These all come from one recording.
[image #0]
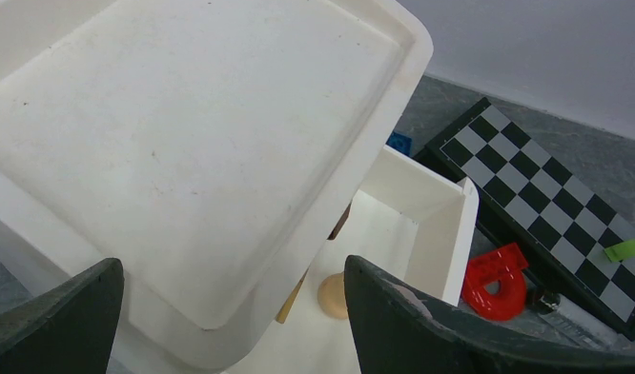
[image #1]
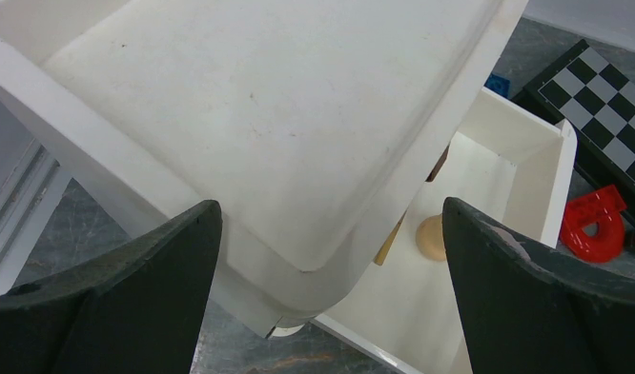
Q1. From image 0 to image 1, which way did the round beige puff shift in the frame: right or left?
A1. Right

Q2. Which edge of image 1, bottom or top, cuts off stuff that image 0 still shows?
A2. Top

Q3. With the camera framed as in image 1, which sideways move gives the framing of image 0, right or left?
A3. Right

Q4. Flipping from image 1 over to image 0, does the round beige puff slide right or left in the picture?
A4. Left

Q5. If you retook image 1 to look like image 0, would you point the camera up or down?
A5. Up

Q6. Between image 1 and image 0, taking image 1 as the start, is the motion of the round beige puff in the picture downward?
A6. Yes

